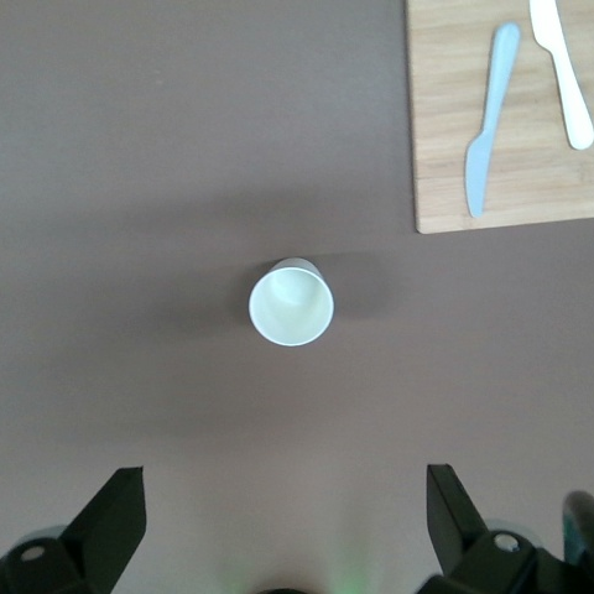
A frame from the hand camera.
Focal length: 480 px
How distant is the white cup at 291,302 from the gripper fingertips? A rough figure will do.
about 35 cm

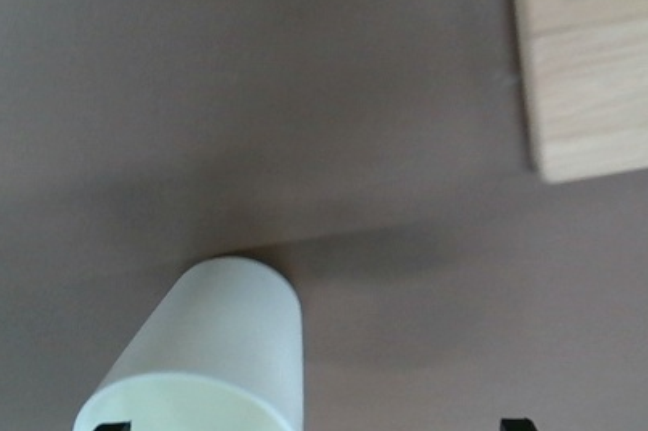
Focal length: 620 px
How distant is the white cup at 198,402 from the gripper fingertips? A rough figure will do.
about 11 cm

